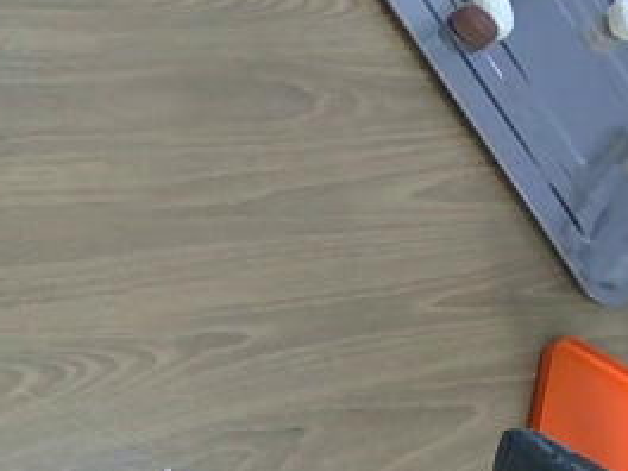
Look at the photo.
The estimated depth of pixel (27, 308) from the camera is 0.455 m.
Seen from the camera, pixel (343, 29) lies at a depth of 0.636 m.
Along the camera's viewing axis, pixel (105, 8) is 0.535 m out.
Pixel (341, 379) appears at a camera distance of 0.551 m.
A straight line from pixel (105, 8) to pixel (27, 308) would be 0.184 m long.
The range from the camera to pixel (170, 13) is 0.559 m.
